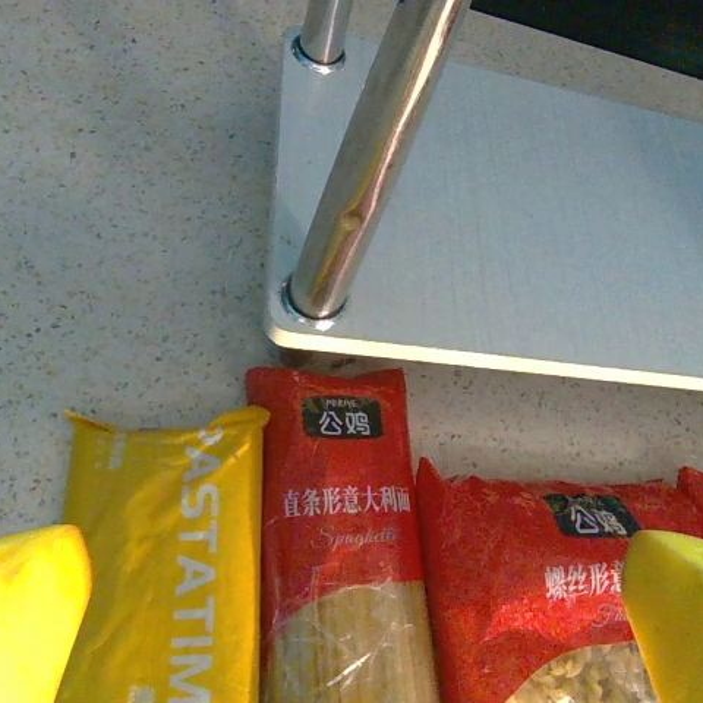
To stop the yellow pack at pixel [161, 501] from being pushed sideways into the metal leg at pixel [422, 30], which side of the yellow pack at pixel [161, 501] should a stopper go on, right or left, as the camera sees it? right
Would a small rightward step of the gripper, as seen by the wrist camera, shrink its side-to-side gap to the yellow pack at pixel [161, 501]? no
Which of the metal leg at pixel [422, 30] or the yellow pack at pixel [161, 501] leaves more empty space between itself and the top of the image? the yellow pack
